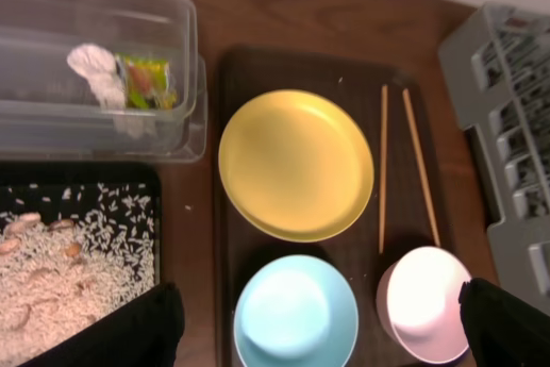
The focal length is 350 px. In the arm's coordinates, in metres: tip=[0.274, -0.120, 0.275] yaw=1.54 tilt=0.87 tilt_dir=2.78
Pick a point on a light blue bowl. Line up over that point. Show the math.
Light blue bowl: at (297, 306)
Spot straight below the gripper: (214, 301)
Offset right in the picture ~ 0.083 m
Offset up in the picture ~ -0.003 m
Picture right, in the arm's axes = (cos(yaw), sin(yaw)) = (cos(1.54), sin(1.54)) = (0.031, 1.000)
Picture up, in the arm's axes = (-sin(yaw), cos(yaw)) = (-1.000, 0.031)
Move = offset right * picture right + offset up * picture up = 0.083 * (0.031, 1.000) + (-0.003) * (-1.000, 0.031) = (0.006, 0.083) m
New position = tip + move = (0.274, -0.120) + (0.006, 0.083) = (0.280, -0.037) m
Length of the move = sqrt(0.006**2 + 0.083**2) = 0.083 m
Lined up before moving (within 0.02 m)? 0.083 >= 0.02, so no
